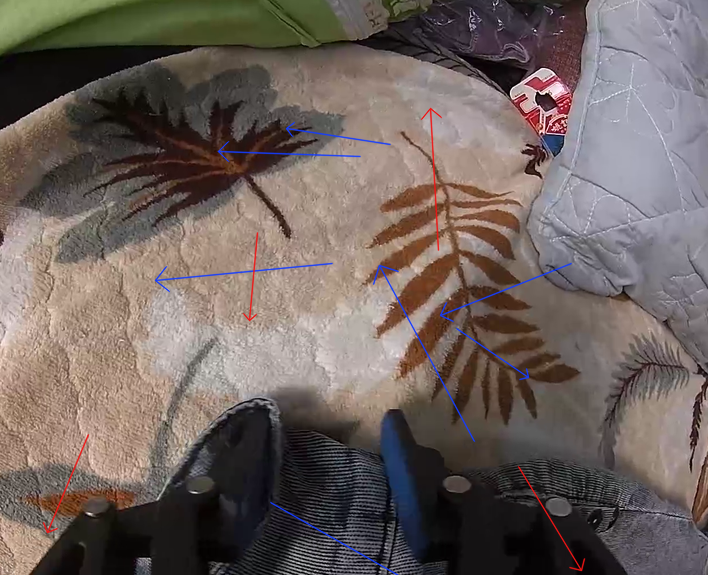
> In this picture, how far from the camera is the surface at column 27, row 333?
About 9.7 centimeters.
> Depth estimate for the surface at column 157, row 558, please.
It's about 4.4 centimeters away.
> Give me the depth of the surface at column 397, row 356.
It's about 14.3 centimeters away.
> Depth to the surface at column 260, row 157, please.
It's about 16.7 centimeters away.
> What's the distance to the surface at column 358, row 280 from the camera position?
I'd estimate 15.4 centimeters.
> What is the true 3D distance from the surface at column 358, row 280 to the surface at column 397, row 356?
About 3.7 centimeters.
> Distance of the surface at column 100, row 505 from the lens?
Around 5.5 centimeters.
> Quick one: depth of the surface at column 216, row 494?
About 6.8 centimeters from the camera.
